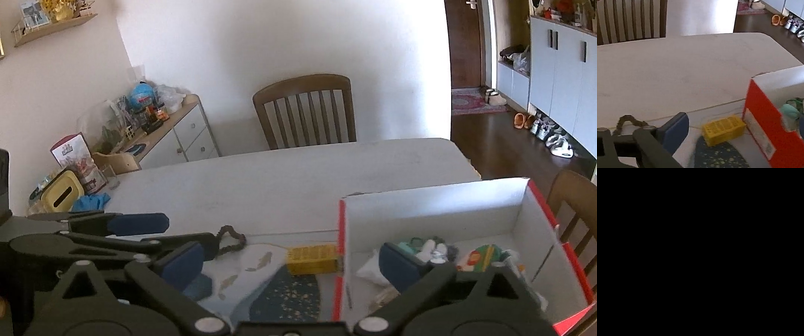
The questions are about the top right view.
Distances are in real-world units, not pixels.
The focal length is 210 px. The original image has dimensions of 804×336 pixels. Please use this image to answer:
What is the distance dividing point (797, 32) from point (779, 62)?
2003mm

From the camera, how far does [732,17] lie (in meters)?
1.47

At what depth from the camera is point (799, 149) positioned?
25.8 centimetres

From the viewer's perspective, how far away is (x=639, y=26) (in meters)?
1.20

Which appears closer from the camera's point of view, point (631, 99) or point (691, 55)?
point (631, 99)

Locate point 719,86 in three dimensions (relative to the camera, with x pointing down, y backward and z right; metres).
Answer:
(0.006, -0.495, 0.043)

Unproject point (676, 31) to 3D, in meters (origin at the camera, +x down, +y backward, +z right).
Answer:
(-0.341, -1.393, -0.164)

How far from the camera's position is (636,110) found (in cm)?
42.6

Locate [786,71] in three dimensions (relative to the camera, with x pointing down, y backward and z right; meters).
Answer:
(-0.021, -0.375, 0.158)

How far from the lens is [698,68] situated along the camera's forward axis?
21.15 inches

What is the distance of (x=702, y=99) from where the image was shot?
0.46 meters

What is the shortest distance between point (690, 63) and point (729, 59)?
107 mm

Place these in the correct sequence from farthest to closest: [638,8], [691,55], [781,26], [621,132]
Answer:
1. [781,26]
2. [638,8]
3. [691,55]
4. [621,132]

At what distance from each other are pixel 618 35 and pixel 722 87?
0.90m

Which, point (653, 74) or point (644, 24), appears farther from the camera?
point (644, 24)

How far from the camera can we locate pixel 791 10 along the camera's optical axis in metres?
2.39

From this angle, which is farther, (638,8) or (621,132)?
(638,8)

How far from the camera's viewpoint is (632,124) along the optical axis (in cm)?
39.3

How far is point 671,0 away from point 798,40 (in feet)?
5.44

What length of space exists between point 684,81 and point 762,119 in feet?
0.72

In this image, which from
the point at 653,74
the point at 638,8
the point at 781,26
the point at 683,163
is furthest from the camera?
the point at 781,26

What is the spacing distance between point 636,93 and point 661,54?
15.4cm

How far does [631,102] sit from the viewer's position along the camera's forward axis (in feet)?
1.44
